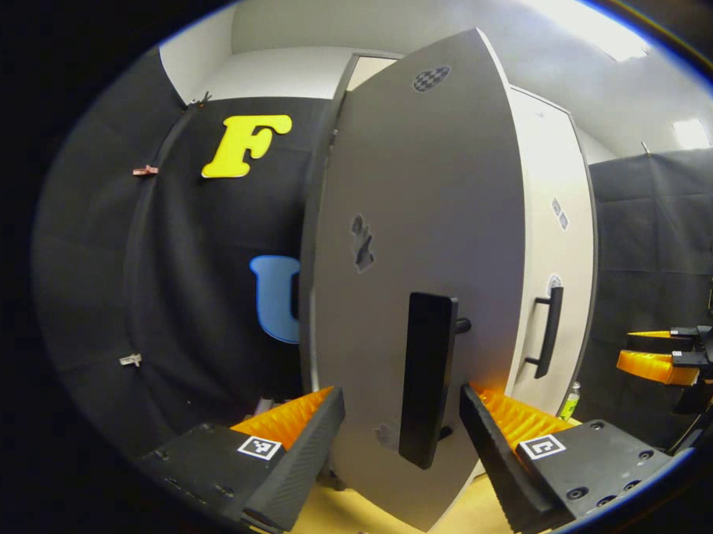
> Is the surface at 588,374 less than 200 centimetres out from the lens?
yes
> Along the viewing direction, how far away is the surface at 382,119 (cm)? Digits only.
25.5
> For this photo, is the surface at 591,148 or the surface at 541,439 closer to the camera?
surface at 541,439
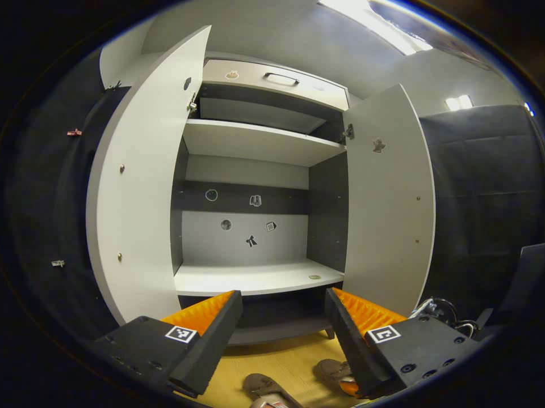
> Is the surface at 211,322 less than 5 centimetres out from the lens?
no
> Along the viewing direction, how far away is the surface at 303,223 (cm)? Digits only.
77.9
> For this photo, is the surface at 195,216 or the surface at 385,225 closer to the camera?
surface at 385,225
